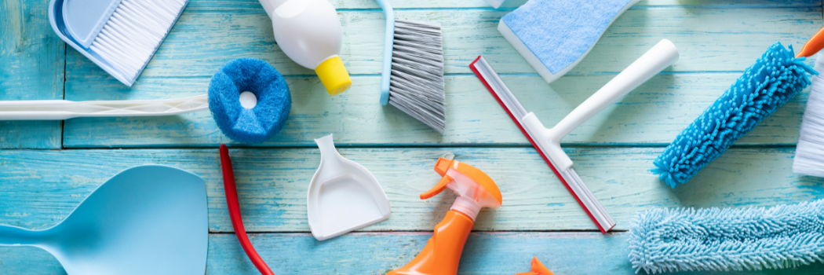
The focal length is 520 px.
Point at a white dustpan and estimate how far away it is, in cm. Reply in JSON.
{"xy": [343, 195], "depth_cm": 61.9}
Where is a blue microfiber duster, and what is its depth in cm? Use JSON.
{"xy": [734, 114], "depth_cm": 58.3}
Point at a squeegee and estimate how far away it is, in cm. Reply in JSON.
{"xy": [575, 119], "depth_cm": 59.2}
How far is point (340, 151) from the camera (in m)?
0.62
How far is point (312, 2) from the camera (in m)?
0.56
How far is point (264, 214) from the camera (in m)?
0.62
